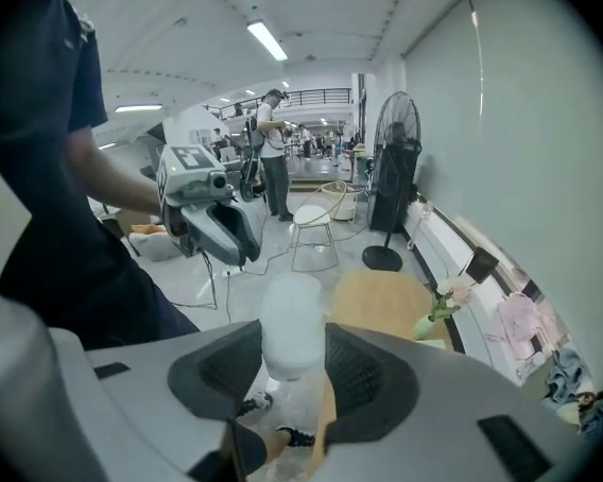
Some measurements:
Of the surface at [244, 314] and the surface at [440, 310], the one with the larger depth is the surface at [244, 314].
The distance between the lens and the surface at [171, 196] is 0.6 ft.
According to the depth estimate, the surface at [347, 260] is 5.2 ft from the camera.
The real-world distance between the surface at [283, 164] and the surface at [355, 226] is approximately 4.2 ft.
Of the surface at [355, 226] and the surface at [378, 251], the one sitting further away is the surface at [355, 226].
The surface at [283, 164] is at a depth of 6.6 ft.
